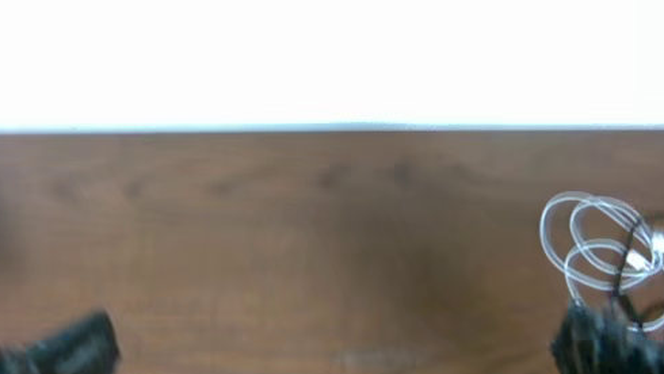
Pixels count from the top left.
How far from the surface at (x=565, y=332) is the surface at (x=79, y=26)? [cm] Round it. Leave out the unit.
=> 55
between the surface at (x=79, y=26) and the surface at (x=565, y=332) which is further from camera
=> surface at (x=79, y=26)
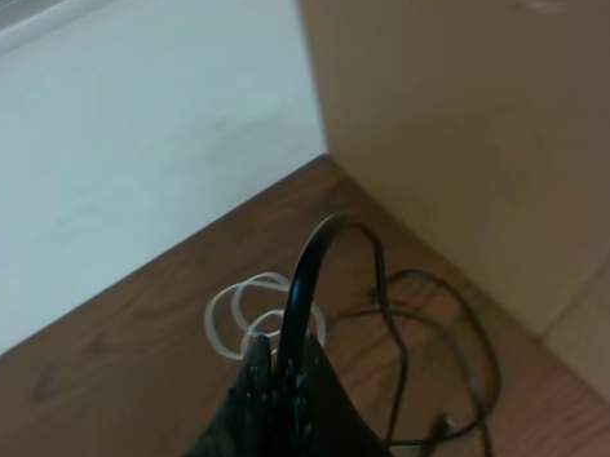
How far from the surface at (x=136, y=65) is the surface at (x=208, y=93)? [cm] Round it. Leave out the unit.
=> 10
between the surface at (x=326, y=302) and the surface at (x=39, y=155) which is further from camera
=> surface at (x=326, y=302)
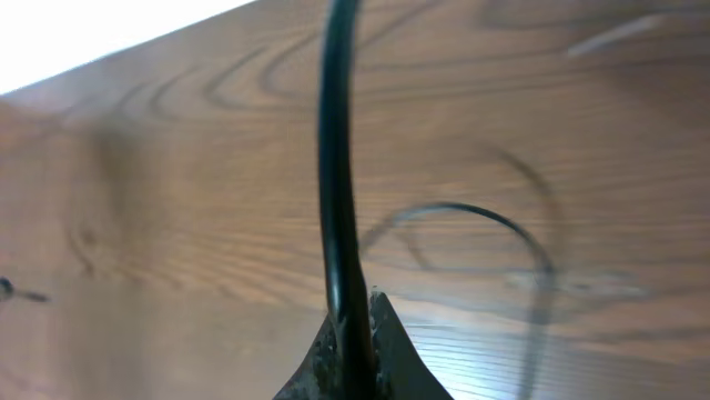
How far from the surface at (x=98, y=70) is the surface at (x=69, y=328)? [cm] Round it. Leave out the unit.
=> 41
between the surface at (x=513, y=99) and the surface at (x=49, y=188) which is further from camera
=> surface at (x=49, y=188)
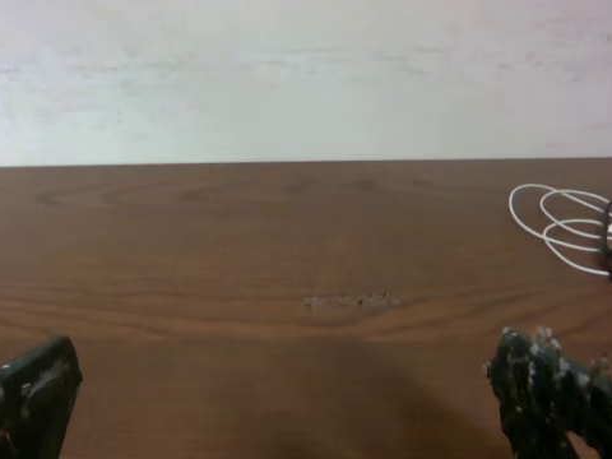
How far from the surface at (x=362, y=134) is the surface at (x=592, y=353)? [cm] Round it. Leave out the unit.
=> 39
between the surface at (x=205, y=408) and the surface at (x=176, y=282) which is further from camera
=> surface at (x=176, y=282)
